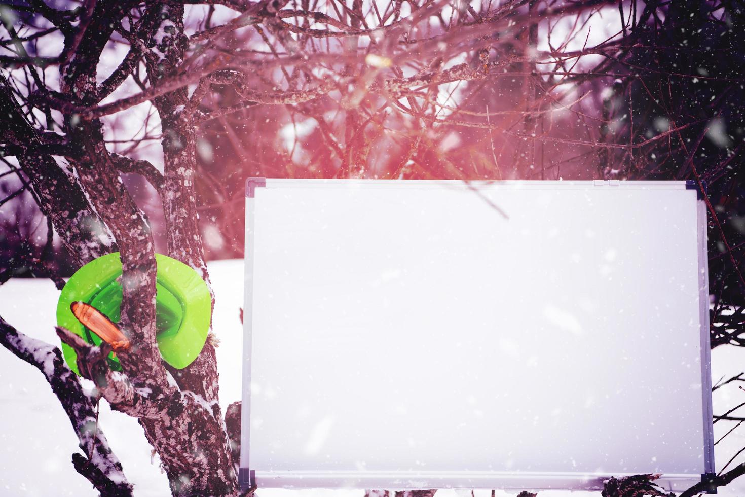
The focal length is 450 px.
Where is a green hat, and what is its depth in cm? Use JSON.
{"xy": [170, 307], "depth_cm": 92.1}
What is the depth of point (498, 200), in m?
0.98
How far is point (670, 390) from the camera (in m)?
0.95
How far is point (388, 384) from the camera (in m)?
0.95
